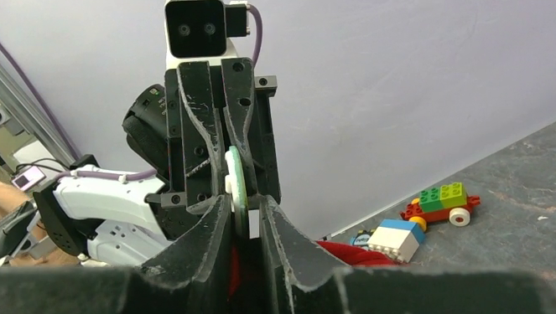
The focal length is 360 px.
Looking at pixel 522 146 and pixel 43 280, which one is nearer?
pixel 43 280

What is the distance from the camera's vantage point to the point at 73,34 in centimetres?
67.0

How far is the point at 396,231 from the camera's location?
0.586 m

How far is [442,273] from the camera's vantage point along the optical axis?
0.035 metres

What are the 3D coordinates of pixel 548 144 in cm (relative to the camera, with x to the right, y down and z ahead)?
(43.0, -2.0, 61.2)

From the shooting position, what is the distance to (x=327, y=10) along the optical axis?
0.656m

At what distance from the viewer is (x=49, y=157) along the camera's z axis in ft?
2.429

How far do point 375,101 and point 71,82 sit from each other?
60.7 cm

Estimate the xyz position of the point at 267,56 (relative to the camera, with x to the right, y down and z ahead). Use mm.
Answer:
(-21, -189, 685)

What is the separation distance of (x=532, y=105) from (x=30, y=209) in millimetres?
962

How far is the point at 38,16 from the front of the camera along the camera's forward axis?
65.8 centimetres

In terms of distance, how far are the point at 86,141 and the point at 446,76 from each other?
73.4cm

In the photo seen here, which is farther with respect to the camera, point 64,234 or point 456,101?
point 456,101

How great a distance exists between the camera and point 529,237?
487 mm

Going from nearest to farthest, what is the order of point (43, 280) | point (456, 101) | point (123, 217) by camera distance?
point (43, 280) → point (123, 217) → point (456, 101)

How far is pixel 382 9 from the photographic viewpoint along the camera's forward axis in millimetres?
656

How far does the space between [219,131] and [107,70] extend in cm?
61.2

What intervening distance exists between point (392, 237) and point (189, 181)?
1.460ft

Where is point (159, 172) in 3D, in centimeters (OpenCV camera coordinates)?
(-11.8, 1.5, 35.3)

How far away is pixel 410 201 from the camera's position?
0.684 m

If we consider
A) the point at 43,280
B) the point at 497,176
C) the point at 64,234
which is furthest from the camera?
the point at 497,176

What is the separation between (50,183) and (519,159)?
712mm

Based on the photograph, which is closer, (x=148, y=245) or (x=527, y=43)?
(x=148, y=245)
